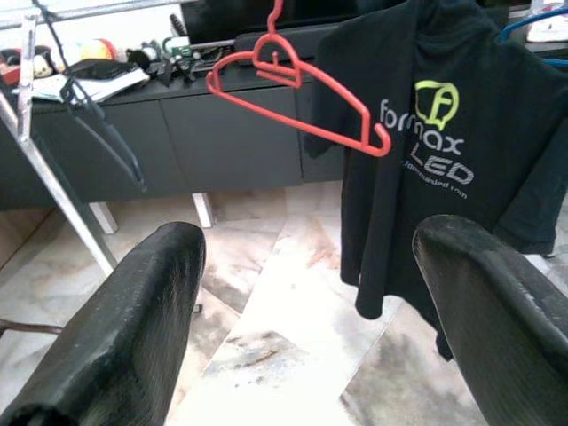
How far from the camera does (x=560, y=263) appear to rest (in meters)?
1.06

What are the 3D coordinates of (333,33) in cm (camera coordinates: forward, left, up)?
(54.2, -7.3, 27.4)

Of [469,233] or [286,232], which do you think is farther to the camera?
[286,232]

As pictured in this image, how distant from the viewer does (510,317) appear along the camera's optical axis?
0.06 metres

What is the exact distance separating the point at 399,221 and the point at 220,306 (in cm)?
65.0

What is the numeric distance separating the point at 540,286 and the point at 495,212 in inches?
19.48

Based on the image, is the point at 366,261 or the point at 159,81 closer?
the point at 366,261

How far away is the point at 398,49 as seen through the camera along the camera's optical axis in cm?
47.8

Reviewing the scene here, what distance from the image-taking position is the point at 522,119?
0.42 metres

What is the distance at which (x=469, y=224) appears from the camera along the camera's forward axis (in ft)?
0.28

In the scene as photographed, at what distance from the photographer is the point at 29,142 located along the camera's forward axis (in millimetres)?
498

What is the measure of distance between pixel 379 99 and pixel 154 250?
525 millimetres

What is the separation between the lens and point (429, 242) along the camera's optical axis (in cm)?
9.1

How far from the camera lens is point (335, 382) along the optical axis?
0.85 m

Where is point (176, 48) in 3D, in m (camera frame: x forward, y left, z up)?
(1.228, 0.381, 0.567)

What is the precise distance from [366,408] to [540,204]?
1.974 ft

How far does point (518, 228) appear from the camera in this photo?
46.0cm

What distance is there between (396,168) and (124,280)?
54.6 cm

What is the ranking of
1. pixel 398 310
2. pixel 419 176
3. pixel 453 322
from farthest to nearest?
pixel 398 310 → pixel 419 176 → pixel 453 322

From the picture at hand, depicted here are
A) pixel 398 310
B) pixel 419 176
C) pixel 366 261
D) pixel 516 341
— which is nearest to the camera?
pixel 516 341

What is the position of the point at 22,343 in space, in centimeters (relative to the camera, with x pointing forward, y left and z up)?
(103.8, 77.4, -38.9)

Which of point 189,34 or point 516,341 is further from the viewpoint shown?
point 189,34

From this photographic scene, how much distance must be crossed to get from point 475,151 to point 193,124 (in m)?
0.77
